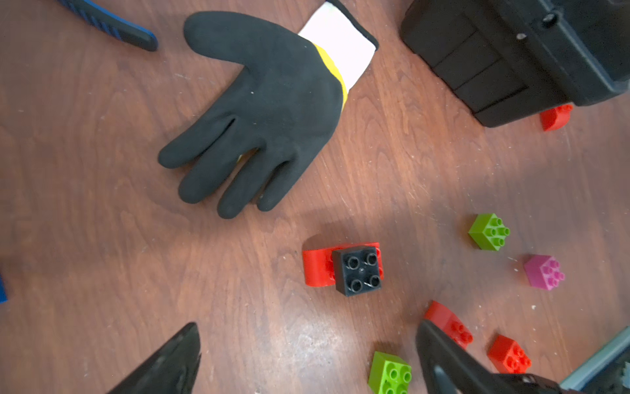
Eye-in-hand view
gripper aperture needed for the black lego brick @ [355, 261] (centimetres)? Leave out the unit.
3.5

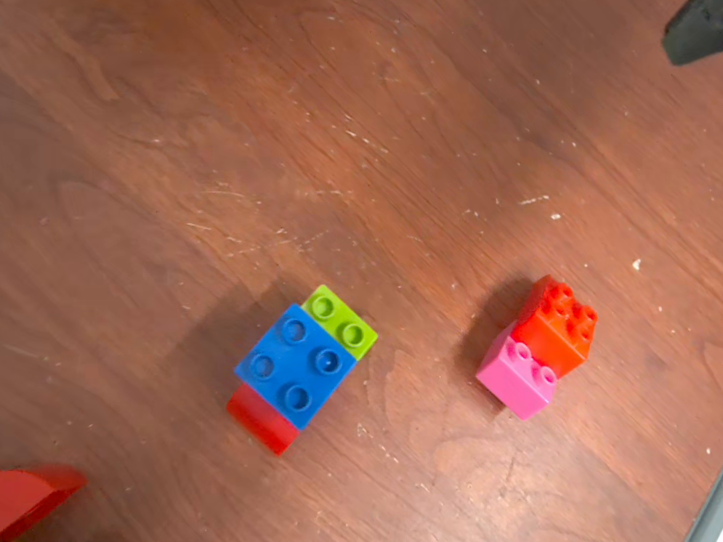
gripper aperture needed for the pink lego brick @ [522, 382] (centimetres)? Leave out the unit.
2.4

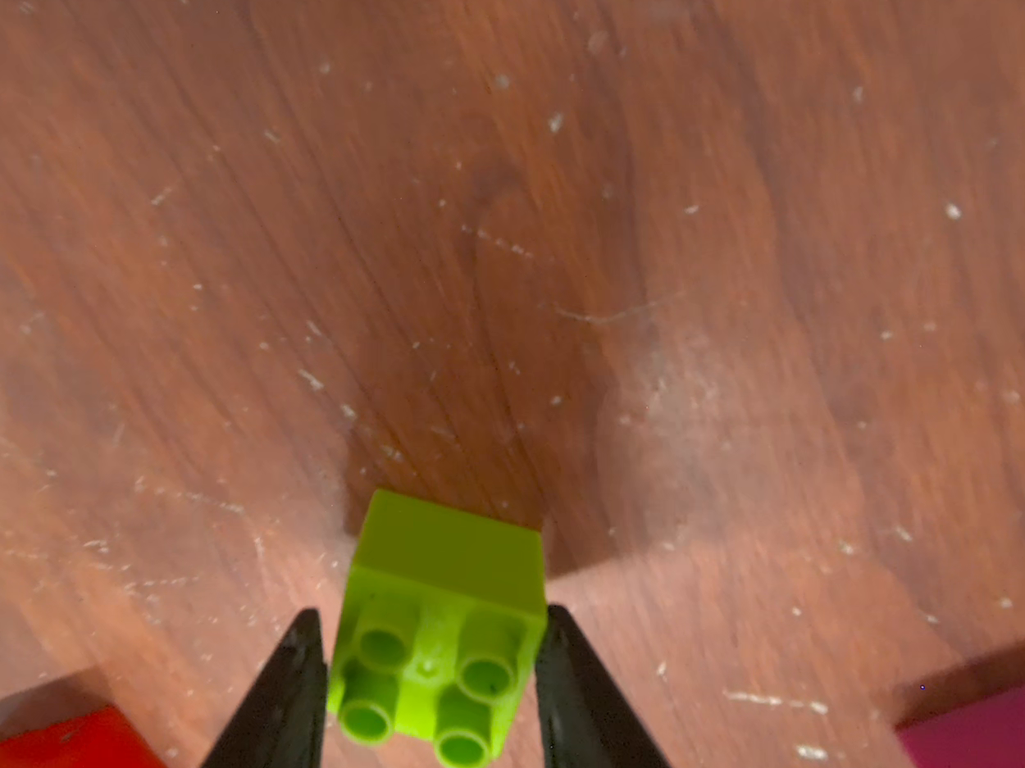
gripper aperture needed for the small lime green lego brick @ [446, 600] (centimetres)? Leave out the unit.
3.2

